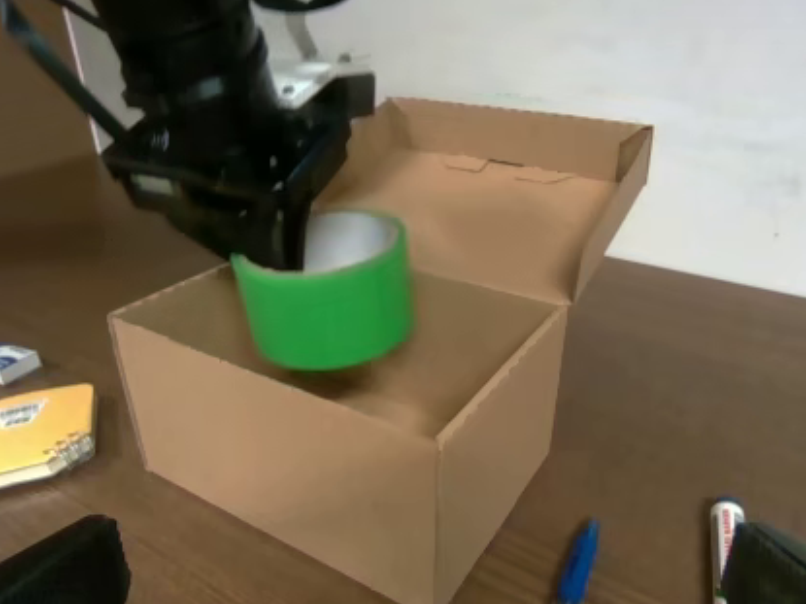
| end effector approach offset of the tape roll | 201 millimeters |
| fingertips → the blue pen | 222 millimeters |
| the box at pixel x=375, y=461 depth | 246 millimeters |
| end effector lateral offset to the box at pixel x=375, y=461 | 21 millimeters to the left |
